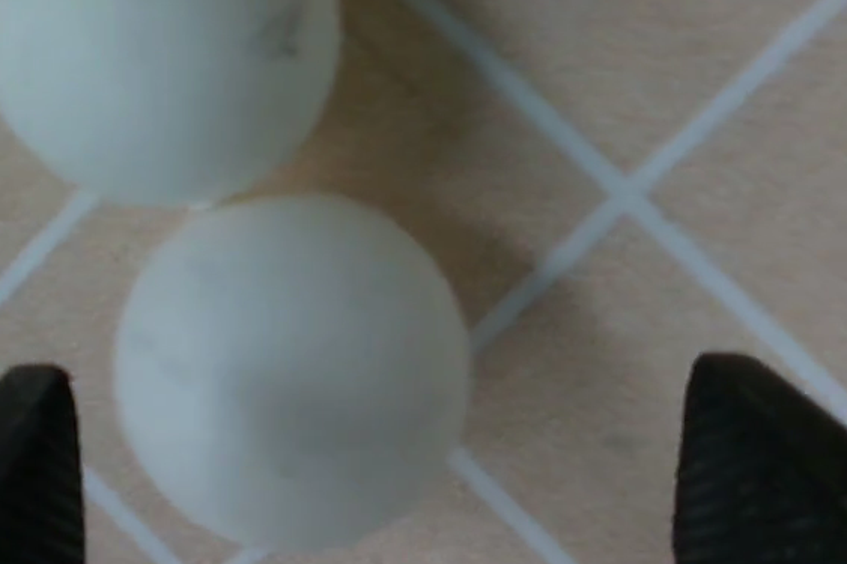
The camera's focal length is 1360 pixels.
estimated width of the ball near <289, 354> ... 37 mm.
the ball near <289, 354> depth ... 131 mm.
